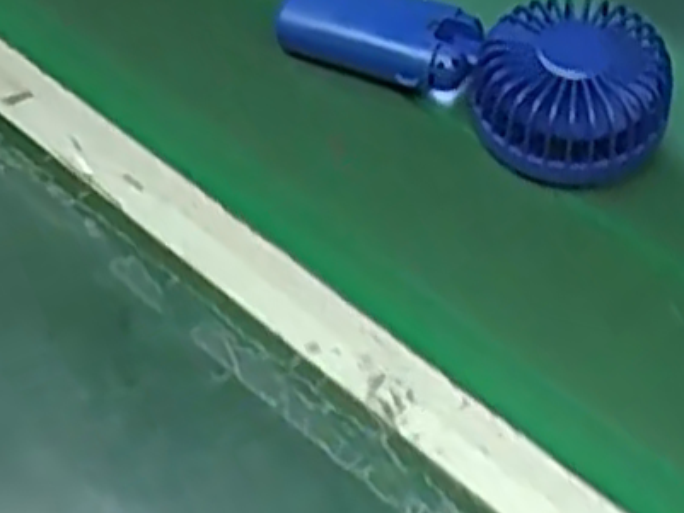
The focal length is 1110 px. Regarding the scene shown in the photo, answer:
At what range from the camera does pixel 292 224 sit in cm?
57.1

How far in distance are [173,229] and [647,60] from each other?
0.729 feet

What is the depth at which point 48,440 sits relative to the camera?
1.381 feet

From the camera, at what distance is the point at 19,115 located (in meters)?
0.51

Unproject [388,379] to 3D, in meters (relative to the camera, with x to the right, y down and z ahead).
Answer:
(0.018, 0.048, 0.436)

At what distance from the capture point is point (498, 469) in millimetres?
415

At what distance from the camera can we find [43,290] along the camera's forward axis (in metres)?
0.45

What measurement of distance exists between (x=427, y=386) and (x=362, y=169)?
0.14m

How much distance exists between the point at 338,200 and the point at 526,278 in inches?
4.20

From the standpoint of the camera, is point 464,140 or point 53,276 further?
point 464,140

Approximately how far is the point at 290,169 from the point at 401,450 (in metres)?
0.20

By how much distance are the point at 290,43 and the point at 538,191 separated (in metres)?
0.14

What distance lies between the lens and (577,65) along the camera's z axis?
481mm

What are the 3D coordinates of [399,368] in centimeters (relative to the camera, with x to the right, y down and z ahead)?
(2.3, 4.4, 44.0)

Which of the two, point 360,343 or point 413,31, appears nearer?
point 360,343

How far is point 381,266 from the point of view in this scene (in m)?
0.54

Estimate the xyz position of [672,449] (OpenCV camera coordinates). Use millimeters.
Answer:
(134, 78, 449)

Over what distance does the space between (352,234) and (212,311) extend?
0.12 m

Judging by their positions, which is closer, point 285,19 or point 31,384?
point 31,384

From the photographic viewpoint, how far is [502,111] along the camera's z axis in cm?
48.8

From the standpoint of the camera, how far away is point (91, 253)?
1.497 ft
